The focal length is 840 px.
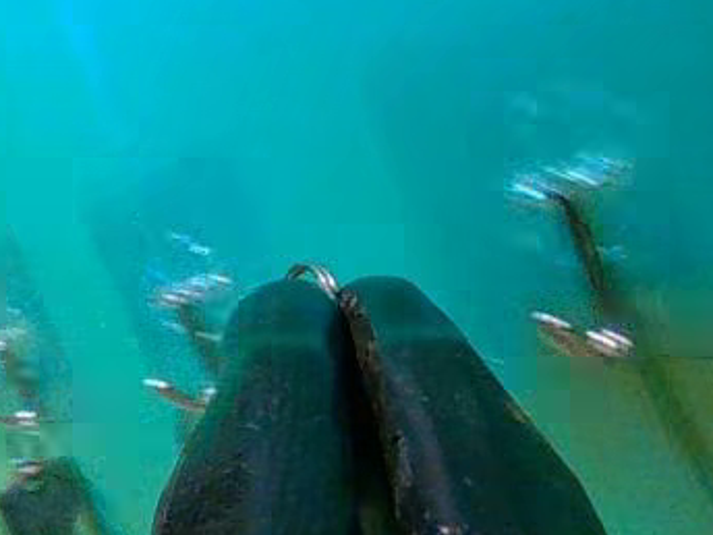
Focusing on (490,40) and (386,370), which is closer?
(386,370)

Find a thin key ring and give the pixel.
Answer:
[316,272]

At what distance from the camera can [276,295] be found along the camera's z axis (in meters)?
0.092

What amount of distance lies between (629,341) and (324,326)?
5.2 cm

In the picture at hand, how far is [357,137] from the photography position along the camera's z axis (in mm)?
130

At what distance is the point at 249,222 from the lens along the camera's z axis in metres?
0.151

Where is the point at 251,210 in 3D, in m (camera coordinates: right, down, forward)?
(-0.019, -0.010, 0.149)

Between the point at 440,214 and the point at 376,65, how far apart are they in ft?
0.079

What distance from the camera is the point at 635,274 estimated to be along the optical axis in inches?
4.49

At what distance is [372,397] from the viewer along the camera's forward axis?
77 mm

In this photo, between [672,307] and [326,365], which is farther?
[672,307]

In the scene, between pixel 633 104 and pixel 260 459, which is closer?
pixel 260 459

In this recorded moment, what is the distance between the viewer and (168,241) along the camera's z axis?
0.167 metres

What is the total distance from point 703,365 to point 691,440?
1.2 cm

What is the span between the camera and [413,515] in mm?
65

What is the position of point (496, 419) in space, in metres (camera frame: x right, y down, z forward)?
(0.012, 0.013, 0.073)

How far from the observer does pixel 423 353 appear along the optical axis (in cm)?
7.8
